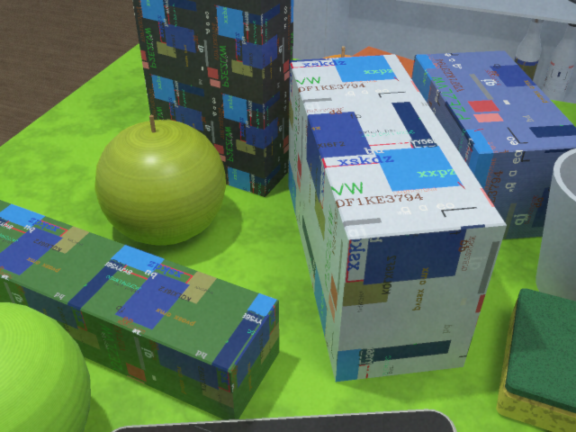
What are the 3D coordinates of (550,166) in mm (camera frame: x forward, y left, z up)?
(349, -151, 28)

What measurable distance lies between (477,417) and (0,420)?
0.671ft

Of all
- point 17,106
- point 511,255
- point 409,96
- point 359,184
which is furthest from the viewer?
point 17,106

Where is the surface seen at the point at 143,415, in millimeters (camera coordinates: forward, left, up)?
(285, 68, -94)

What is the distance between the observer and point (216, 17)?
349 mm

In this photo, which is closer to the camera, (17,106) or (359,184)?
(359,184)

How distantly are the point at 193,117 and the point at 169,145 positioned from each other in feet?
0.232

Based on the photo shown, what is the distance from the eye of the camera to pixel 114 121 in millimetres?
492

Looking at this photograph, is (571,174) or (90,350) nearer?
(90,350)

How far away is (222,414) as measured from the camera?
0.280m

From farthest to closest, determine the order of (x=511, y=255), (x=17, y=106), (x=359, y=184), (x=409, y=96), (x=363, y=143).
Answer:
(x=17, y=106)
(x=511, y=255)
(x=409, y=96)
(x=363, y=143)
(x=359, y=184)

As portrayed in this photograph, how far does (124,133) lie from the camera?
1.147ft

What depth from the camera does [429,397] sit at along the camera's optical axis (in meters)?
0.294

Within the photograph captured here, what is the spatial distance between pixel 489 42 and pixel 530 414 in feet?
5.310

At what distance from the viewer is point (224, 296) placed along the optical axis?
0.947 ft

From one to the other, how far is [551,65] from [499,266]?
142.8cm

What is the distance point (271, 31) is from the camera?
13.81 inches

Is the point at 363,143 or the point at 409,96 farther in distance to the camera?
the point at 409,96

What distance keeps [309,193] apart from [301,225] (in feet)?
0.158

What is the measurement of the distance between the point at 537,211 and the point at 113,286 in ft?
0.825

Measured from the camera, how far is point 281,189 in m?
0.423

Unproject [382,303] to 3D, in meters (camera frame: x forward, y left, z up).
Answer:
(0.267, -0.041, -0.039)

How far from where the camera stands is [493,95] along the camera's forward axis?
0.388 m
